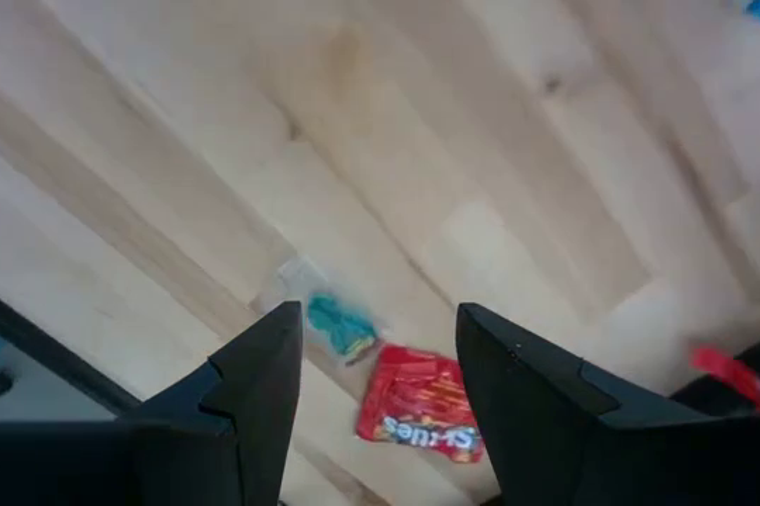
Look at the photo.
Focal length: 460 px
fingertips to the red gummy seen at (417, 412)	0.03 m to the right / 0.13 m down / 0.12 m forward
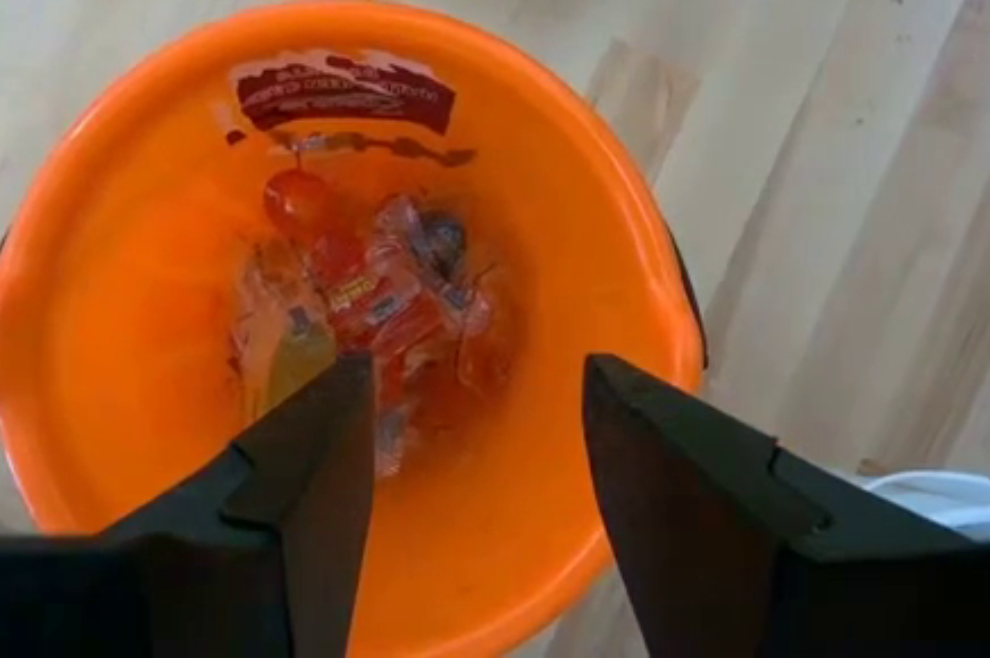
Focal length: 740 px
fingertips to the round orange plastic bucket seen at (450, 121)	0.00 m to the left / 0.02 m up / 0.12 m forward
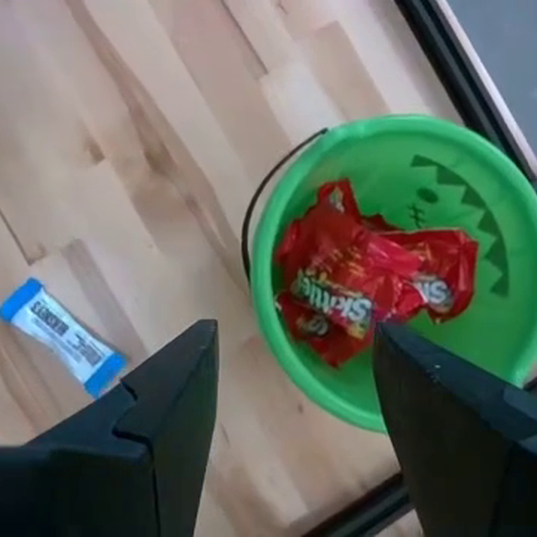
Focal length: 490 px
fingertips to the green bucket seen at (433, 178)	0.10 m to the right / 0.00 m up / 0.20 m forward
